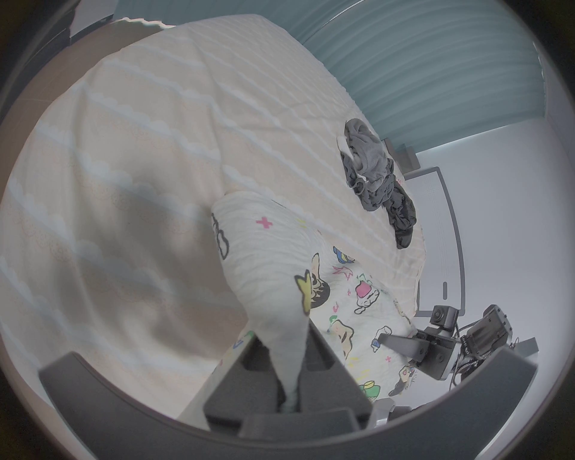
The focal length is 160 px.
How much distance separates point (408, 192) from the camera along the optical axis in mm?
1181

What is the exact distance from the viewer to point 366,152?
391 mm

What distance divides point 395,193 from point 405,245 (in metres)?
0.275

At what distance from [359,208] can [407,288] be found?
2.488 feet

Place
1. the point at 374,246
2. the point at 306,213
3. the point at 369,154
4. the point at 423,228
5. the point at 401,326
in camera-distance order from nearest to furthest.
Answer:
the point at 401,326 → the point at 306,213 → the point at 369,154 → the point at 374,246 → the point at 423,228

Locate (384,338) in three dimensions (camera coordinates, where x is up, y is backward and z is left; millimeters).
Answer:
(-123, -135, -110)

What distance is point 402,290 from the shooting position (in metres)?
0.689

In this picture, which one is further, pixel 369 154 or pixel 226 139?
pixel 369 154

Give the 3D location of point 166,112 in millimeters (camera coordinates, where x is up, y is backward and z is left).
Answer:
(149, -134, 152)

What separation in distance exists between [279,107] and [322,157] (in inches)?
5.81

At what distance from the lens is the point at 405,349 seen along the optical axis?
126mm

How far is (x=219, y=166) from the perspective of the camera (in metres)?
0.174

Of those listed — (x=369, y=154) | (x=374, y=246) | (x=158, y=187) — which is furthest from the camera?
(x=374, y=246)

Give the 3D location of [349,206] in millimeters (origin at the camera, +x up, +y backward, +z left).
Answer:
(61, -384, -162)

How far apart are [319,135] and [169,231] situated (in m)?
0.390

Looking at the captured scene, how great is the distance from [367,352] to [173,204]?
257mm

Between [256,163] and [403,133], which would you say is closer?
[256,163]

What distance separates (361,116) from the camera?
83.4 centimetres

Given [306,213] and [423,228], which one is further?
[423,228]

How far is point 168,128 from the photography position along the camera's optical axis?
0.447ft

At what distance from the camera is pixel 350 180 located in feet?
1.344

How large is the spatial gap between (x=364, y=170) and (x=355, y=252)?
23.7 cm

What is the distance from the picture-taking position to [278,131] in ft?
0.848
